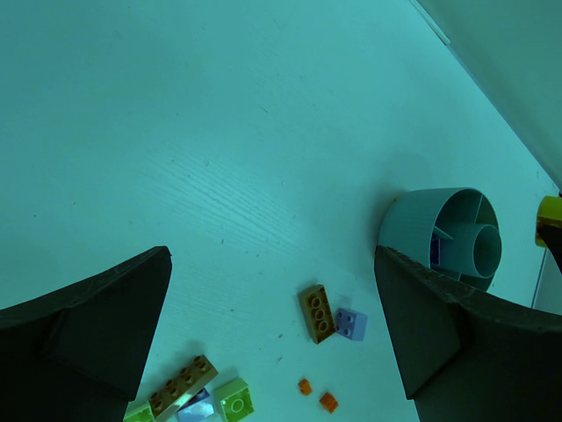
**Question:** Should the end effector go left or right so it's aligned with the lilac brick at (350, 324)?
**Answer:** Right.

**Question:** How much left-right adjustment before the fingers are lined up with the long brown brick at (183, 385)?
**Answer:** 8.7 cm left.

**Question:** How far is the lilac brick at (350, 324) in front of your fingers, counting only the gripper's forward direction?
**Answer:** 7.7 cm.

